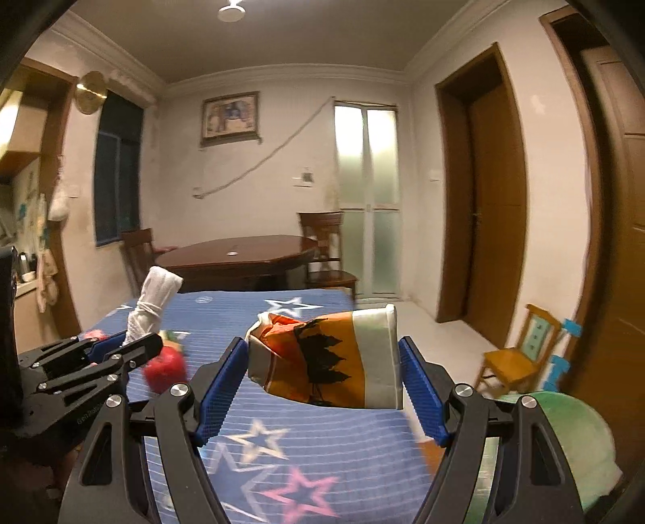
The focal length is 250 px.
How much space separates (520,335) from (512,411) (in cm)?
144.8

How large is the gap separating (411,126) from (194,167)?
2.22 m

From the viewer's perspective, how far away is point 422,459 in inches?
7.58

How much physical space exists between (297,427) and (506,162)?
1.93 m

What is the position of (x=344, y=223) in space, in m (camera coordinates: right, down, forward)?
(0.203, -0.480, 2.388)

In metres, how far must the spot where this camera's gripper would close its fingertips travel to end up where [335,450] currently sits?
0.17

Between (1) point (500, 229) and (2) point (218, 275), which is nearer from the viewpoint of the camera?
(2) point (218, 275)

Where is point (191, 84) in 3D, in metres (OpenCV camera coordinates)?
(-1.344, -1.914, 1.680)

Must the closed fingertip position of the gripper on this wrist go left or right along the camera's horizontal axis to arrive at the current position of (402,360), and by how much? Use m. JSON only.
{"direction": "right", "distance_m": 0.034}

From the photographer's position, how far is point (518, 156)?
1.02 metres

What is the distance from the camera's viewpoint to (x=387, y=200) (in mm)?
2391

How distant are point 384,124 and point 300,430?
2650 millimetres

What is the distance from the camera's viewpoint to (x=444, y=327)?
1.99m

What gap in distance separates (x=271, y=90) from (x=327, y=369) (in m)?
2.57

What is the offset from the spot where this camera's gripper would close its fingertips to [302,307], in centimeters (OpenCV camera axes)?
(-5.5, 4.9, 47.6)

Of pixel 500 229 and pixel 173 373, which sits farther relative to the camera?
pixel 500 229

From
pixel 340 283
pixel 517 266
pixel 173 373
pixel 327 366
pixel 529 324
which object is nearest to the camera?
pixel 327 366

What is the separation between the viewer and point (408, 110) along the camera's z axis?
6.873 feet

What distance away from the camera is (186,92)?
171.5cm

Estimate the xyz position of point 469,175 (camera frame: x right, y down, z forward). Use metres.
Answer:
(1.236, -0.833, 1.725)

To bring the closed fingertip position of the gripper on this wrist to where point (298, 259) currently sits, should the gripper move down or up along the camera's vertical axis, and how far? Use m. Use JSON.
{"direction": "up", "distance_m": 0.110}

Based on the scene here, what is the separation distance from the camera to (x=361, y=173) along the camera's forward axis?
2283 mm

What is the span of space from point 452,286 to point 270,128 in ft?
7.21

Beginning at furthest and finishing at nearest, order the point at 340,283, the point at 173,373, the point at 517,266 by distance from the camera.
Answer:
1. the point at 340,283
2. the point at 517,266
3. the point at 173,373

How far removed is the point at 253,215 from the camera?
7.158ft

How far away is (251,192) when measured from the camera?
83.77 inches

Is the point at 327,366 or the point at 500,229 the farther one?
the point at 500,229
